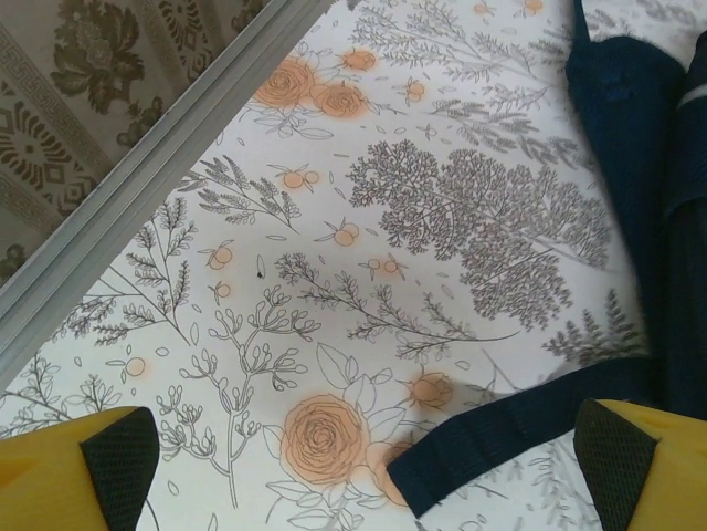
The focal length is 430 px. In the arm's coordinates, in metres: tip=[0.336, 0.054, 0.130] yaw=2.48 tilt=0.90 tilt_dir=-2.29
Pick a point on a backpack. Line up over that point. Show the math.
Backpack: at (630, 100)
Where the gripper would land: (347, 449)
Error right in the image: about 0.172 m
Error up in the image: about 0.194 m
Image right, in the arm's axes = (cos(yaw), sin(yaw)) = (cos(2.48), sin(2.48)) = (-0.789, 0.614)
Image up, in the arm's axes = (-sin(yaw), cos(yaw)) = (-0.614, -0.789)
Move = error right * image right + error up * image up = 0.172 * (-0.789, 0.614) + 0.194 * (-0.614, -0.789) = (-0.255, -0.047) m
Goal = tip + move = (0.336, 0.054) + (-0.255, -0.047) = (0.081, 0.007) m
Distance to move = sqrt((-0.255)^2 + (-0.047)^2) = 0.259 m
Lined up to begin with (within 0.02 m)? 0.259 >= 0.02, so no
